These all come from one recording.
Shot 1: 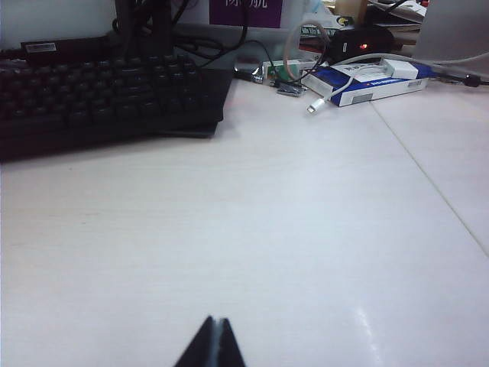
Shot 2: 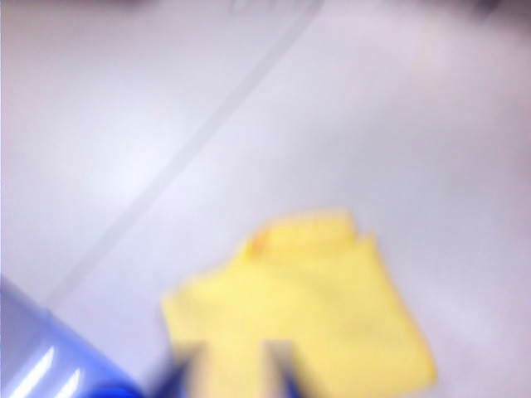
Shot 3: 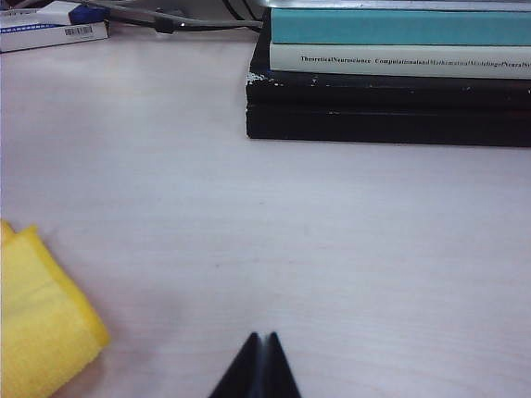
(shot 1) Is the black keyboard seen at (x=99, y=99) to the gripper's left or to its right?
left
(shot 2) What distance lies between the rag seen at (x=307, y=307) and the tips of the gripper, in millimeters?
214
